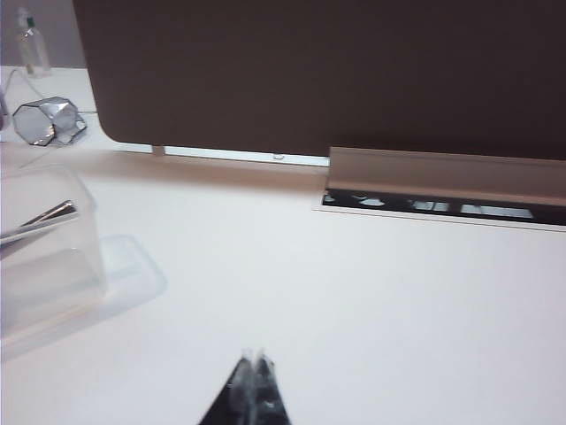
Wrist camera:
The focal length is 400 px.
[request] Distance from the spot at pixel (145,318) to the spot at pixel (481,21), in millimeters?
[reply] 541
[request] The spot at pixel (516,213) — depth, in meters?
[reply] 0.562
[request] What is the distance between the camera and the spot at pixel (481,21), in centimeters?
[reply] 52.7
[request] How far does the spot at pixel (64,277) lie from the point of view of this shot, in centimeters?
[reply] 43.0
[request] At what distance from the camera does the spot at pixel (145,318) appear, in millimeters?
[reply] 379
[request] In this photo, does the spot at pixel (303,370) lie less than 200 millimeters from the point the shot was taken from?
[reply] No.
